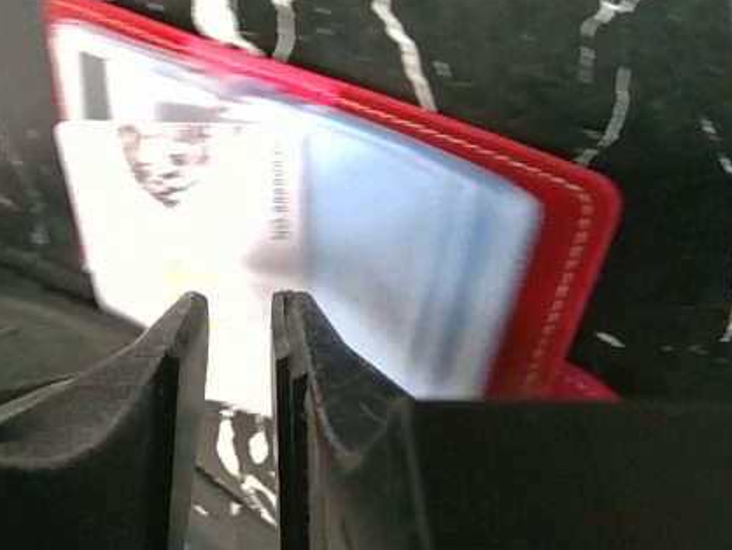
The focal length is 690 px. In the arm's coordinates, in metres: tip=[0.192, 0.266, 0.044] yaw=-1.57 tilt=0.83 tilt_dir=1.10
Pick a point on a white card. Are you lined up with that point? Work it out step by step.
White card: at (183, 207)
Where the gripper would land if it went straight down: (289, 270)
Gap right in the picture ≈ -0.026 m
Gap up in the picture ≈ 0.010 m
Picture right, in the arm's axes = (cos(yaw), sin(yaw)) = (cos(-1.57), sin(-1.57)) = (0.001, -1.000)
Picture up, in the arm's axes = (-sin(yaw), cos(yaw)) = (1.000, 0.001)
Move = gap right × picture right + gap up × picture up = -0.026 × (0.001, -1.000) + 0.010 × (1.000, 0.001) = (0.010, 0.026) m
New position = tip + move = (0.192, 0.266) + (0.010, 0.026) = (0.202, 0.292) m
Distance to move = √(0.010² + 0.026²) = 0.028 m
Lined up (within 0.02 m)? 0.028 ≥ 0.02, so no
